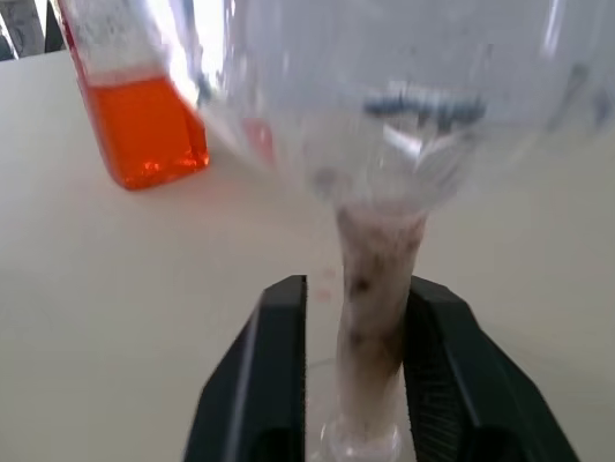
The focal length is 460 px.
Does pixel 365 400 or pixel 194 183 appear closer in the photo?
pixel 365 400

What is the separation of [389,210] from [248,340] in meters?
0.03

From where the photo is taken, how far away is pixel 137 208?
8.96 inches

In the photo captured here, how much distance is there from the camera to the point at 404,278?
0.07 m

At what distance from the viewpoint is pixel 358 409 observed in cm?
9.1

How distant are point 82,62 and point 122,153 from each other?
46 millimetres

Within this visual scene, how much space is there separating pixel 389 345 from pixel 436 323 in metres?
0.01

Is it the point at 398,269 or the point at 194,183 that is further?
the point at 194,183

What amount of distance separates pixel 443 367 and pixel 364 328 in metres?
0.02

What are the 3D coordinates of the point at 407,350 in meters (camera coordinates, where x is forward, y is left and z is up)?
(0.084, -0.019, -0.022)

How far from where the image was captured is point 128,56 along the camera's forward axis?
21.9 centimetres

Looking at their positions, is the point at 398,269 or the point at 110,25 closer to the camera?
the point at 398,269

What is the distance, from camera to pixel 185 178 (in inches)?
9.92

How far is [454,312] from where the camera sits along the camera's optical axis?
77 mm

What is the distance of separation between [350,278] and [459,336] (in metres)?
0.02

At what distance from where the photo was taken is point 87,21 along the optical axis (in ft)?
0.67

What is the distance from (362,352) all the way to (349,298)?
12mm

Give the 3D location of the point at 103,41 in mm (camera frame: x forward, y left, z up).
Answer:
(210, 94, 87)

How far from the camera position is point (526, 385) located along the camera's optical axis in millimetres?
64

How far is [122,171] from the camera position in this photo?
240mm

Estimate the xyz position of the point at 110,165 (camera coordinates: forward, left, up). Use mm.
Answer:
(244, 106, 35)
